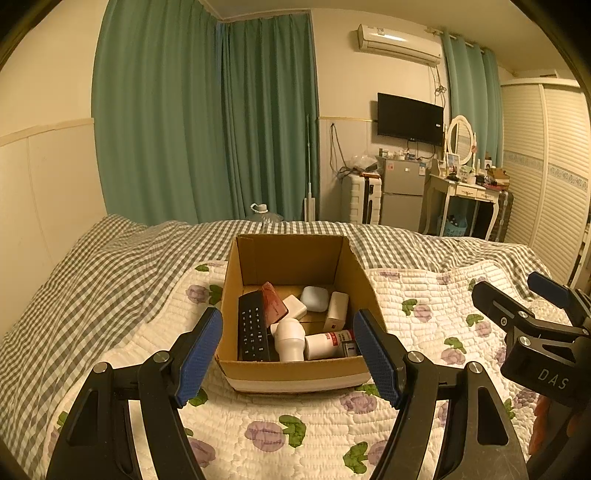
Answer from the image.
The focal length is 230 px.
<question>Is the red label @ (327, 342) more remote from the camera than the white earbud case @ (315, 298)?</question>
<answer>No.</answer>
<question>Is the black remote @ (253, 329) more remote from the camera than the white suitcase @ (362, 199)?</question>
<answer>No.</answer>
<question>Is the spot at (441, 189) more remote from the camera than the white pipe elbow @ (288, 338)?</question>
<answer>Yes.</answer>
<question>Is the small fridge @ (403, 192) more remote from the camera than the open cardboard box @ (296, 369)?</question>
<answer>Yes.</answer>
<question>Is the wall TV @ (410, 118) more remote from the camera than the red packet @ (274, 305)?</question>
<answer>Yes.</answer>
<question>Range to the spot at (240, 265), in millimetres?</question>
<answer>396 millimetres.</answer>
